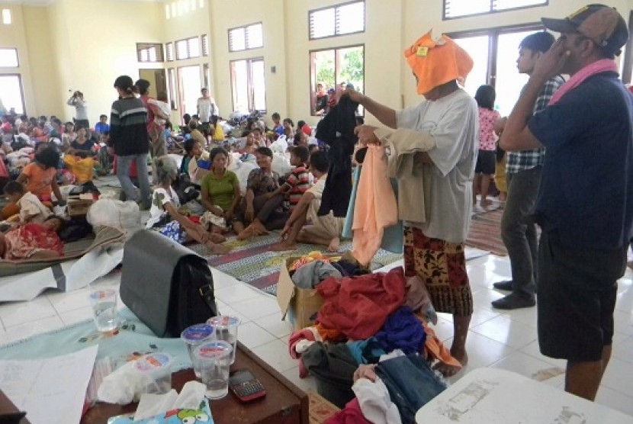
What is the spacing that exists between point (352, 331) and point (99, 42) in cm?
1440

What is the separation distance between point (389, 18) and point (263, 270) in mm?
6151

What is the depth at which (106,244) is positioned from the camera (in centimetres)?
372

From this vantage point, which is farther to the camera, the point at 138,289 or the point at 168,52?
the point at 168,52

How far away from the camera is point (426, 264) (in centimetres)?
215

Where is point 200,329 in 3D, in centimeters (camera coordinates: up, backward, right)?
(-34, -145, -33)

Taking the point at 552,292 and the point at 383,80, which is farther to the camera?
the point at 383,80

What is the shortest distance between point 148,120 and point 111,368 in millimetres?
5172

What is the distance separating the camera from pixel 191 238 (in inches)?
170

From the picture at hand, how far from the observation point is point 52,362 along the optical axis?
151cm

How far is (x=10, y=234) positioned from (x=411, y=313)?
10.3ft

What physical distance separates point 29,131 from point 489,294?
10074 mm

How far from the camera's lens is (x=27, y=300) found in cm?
314

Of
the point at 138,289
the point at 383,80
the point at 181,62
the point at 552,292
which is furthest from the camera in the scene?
the point at 181,62

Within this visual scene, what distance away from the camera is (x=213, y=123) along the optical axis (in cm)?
1007

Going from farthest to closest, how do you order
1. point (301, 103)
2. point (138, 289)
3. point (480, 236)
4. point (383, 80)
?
point (301, 103), point (383, 80), point (480, 236), point (138, 289)

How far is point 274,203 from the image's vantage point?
463cm

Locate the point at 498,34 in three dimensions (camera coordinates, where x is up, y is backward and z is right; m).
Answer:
(2.45, -6.91, 2.51)

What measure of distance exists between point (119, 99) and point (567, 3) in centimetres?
534

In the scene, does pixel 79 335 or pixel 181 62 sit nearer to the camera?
pixel 79 335

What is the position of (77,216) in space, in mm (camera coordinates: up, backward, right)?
(-36, -4352, -2080)

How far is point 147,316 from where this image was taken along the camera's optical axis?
1803mm

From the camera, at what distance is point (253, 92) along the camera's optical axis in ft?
39.5
